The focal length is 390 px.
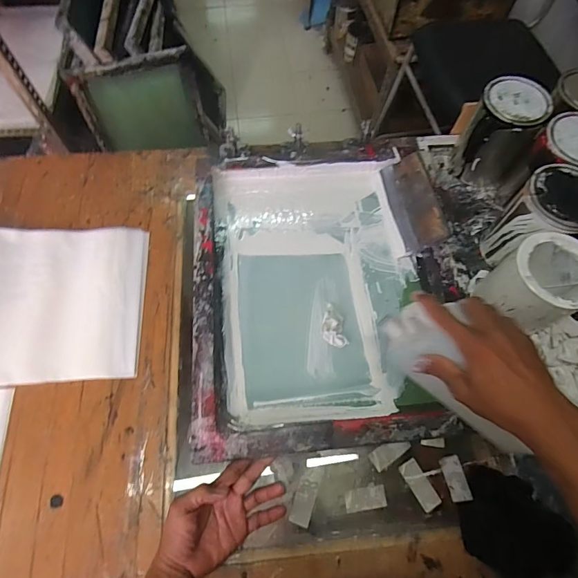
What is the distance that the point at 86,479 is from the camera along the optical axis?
1.689 ft

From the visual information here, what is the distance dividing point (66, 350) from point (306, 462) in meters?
0.386

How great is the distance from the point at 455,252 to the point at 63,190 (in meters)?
0.700

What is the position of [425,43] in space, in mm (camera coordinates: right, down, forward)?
(361, -648, 1020)

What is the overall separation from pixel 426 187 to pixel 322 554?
55.9 cm

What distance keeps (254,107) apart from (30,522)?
1.739 meters

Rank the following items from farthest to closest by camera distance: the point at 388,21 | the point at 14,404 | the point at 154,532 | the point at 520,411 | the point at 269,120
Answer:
the point at 269,120 > the point at 388,21 > the point at 14,404 > the point at 154,532 > the point at 520,411

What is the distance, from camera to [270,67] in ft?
6.176

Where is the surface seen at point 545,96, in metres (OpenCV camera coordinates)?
(0.407, -0.306, 0.613)

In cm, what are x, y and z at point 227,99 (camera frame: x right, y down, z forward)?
(-28.5, -87.2, 178.0)

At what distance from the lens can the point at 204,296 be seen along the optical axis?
0.569m

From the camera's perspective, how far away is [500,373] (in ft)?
1.110

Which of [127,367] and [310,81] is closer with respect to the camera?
[127,367]

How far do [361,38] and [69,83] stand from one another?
3.720 feet

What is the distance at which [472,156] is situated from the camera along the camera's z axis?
0.679m

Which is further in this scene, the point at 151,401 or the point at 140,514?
the point at 151,401

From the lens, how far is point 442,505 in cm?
51.1

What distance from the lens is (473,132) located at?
65.1 centimetres

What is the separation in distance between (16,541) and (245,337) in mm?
379

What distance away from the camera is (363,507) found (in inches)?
20.15

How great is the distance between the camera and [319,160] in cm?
69.3

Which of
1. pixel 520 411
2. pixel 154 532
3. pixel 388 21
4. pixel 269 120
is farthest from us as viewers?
pixel 269 120

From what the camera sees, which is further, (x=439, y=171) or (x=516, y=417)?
(x=439, y=171)
